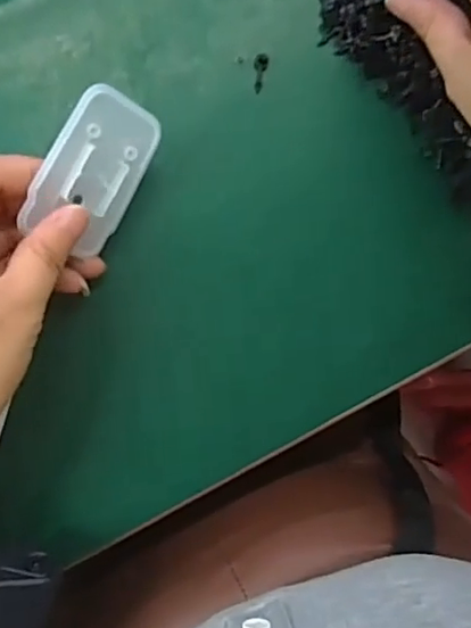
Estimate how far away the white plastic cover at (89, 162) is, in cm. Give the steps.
Endpoints: (105, 84), (26, 235)
Physical size ≈ 7.3 cm
Size in pixels = √((105 − 26)² + (235 − 84)²) = 170 px
Focal length ≈ 680 px
Depth = focal length × physical size ÷ size in pixels = 680 × 7.3 ÷ 170 = 29.2 cm
